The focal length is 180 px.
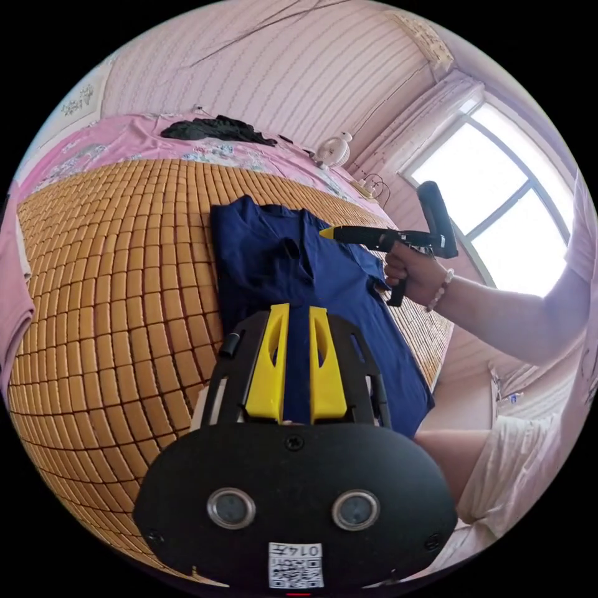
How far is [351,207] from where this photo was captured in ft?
2.63

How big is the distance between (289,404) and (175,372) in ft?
0.48

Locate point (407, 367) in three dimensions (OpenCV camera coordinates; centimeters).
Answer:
(28.1, 16.3, 39.2)

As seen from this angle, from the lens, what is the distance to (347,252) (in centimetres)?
49.6

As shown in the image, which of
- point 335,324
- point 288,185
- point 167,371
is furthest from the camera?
point 288,185

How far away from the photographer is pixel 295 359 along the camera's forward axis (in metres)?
0.24

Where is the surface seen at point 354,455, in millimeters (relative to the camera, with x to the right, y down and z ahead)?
(17, 47, 41)

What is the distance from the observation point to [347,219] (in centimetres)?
66.3

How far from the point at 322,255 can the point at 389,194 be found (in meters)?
1.93

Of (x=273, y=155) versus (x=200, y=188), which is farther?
(x=273, y=155)

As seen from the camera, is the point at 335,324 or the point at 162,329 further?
the point at 162,329

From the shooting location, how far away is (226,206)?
0.951 feet

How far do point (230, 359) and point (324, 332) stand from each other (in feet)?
0.17

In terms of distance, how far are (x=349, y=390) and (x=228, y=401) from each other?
0.05 metres

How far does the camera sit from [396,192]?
1563 millimetres

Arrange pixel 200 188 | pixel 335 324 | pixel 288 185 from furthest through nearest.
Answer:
pixel 288 185 > pixel 200 188 > pixel 335 324

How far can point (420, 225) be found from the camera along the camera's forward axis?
1.49 m

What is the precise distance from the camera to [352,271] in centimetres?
45.2

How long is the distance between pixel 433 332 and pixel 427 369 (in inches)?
9.63

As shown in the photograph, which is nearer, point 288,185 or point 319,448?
point 319,448

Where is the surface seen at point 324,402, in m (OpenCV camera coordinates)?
(0.010, 0.039, 0.064)

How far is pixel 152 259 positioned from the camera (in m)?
0.20

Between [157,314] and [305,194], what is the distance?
617 millimetres
